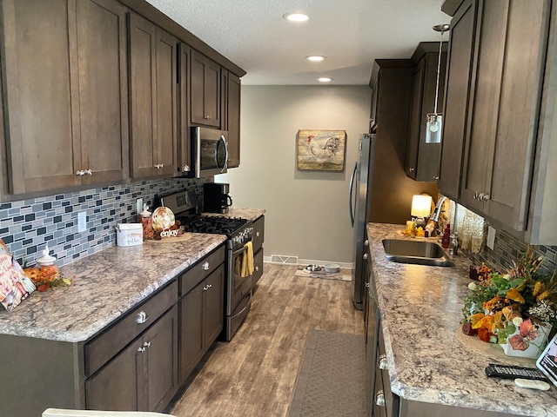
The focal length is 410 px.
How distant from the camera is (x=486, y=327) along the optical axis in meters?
1.50

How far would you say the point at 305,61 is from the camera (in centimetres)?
392

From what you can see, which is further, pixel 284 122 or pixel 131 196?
pixel 284 122

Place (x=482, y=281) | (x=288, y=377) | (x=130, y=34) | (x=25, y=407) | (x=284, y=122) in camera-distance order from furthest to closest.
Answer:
(x=284, y=122) → (x=288, y=377) → (x=130, y=34) → (x=482, y=281) → (x=25, y=407)

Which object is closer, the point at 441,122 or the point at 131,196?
the point at 441,122

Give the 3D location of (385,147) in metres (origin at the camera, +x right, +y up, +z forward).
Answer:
(1.03, 0.59, 3.95)

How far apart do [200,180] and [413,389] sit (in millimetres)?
3401

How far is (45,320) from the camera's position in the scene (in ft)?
5.11

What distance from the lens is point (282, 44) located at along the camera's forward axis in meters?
3.30

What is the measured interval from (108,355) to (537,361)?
1580 mm

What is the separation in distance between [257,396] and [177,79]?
2267 mm

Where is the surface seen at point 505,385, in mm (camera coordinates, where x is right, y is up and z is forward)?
(677, -529, 1234)

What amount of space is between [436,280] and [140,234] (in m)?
1.88

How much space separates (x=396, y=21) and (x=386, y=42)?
0.52m

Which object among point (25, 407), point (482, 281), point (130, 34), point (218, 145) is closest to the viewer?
point (25, 407)

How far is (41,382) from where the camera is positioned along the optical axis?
157 cm

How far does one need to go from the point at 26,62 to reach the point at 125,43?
2.65 ft

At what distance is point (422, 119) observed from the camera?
11.1ft

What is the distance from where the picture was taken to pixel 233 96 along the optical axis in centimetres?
428

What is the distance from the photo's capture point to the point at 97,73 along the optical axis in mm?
2051

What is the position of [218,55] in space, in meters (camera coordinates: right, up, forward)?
(-0.53, 1.34, 3.61)

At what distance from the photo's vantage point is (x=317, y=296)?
459 centimetres

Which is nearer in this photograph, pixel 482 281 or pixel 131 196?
pixel 482 281
